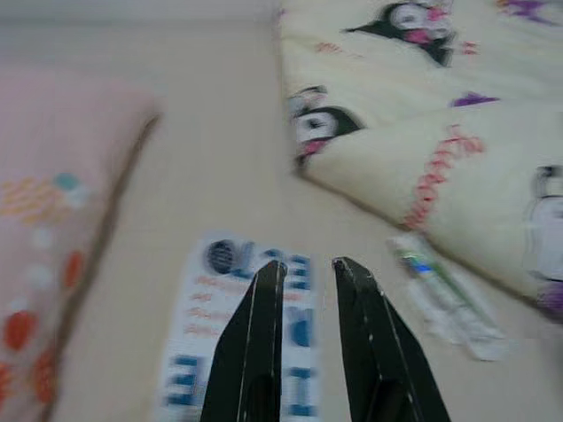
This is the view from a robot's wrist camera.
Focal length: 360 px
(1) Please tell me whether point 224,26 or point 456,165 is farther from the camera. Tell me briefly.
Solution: Point 224,26 is farther.
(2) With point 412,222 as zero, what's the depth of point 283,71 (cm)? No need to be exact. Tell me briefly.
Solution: Roughly 24 centimeters farther from the camera.
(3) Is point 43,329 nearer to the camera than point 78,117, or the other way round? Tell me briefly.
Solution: Point 43,329.
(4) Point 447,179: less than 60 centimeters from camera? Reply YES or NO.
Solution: YES
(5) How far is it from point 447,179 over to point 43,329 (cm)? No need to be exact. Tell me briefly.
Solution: That's roughly 44 centimeters.
